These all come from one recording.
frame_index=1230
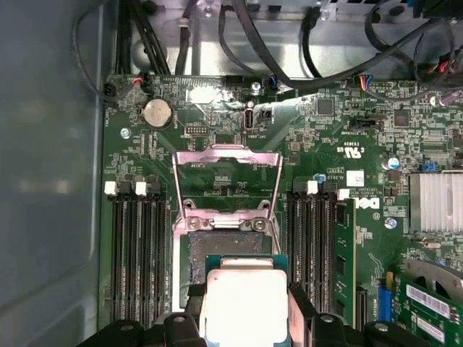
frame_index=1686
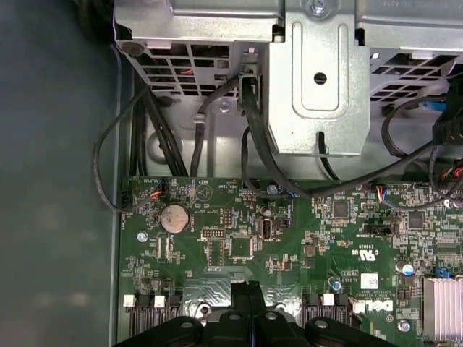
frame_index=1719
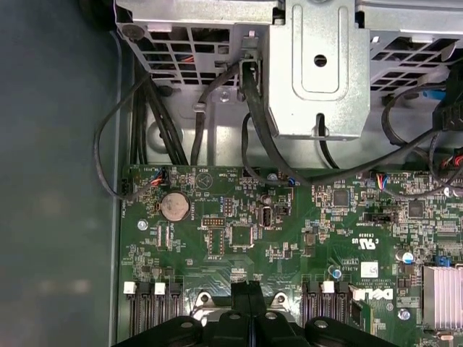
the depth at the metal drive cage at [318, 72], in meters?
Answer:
0.133 metres, roughly.
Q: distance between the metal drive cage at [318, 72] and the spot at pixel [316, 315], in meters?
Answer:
They're about 0.168 metres apart.
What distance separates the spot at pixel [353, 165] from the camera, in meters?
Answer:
Approximately 0.228 metres.
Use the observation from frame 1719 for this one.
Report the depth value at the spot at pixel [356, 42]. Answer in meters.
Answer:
0.135 metres from the camera.
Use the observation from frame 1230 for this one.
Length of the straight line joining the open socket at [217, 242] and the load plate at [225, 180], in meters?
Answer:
They're about 0.044 metres apart.
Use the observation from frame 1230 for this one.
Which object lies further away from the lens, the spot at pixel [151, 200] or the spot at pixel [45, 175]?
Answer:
I think the spot at pixel [151, 200].
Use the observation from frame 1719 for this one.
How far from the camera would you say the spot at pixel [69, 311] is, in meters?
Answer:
Its depth is about 0.146 metres.
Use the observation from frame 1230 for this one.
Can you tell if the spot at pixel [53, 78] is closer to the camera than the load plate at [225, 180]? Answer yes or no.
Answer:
Yes
